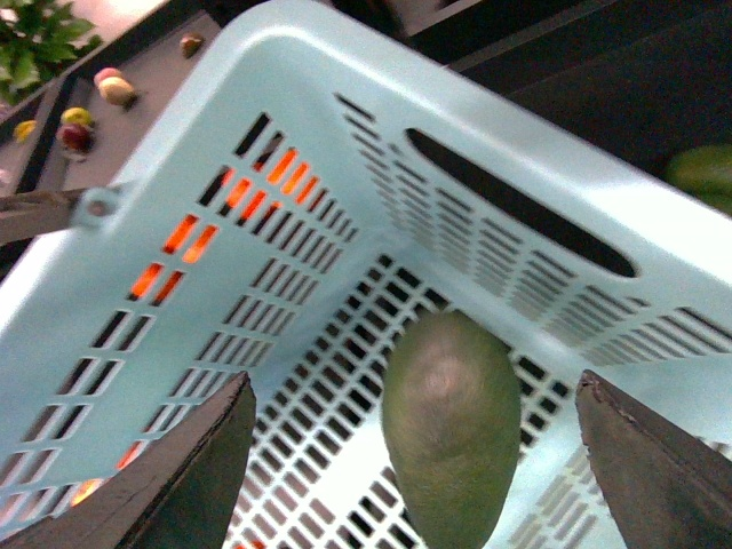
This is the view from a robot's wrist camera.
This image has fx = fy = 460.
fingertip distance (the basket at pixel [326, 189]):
8.5 in
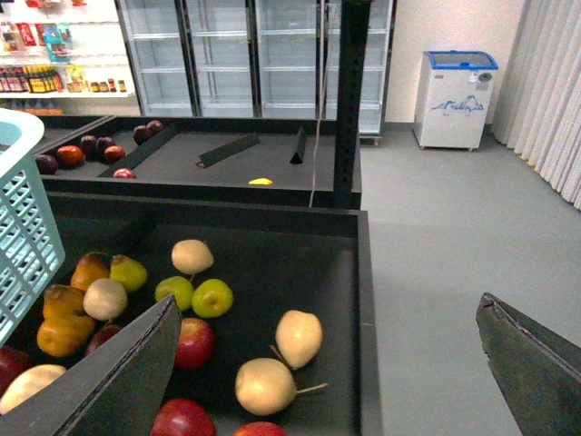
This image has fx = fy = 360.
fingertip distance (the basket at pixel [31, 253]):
17.6 in
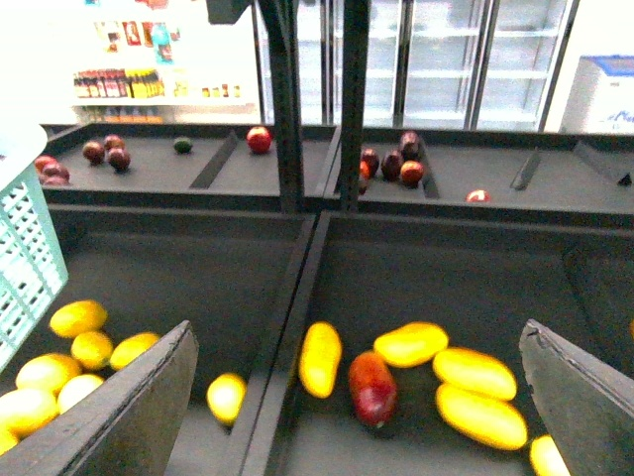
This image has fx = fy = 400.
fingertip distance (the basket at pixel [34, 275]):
17.4 in
